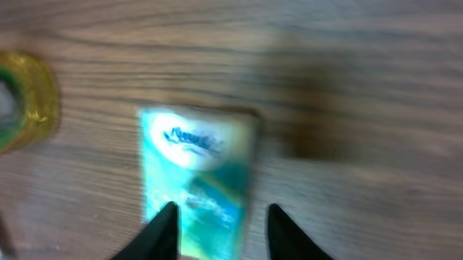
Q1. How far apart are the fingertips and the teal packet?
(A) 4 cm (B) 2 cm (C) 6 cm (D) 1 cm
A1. A

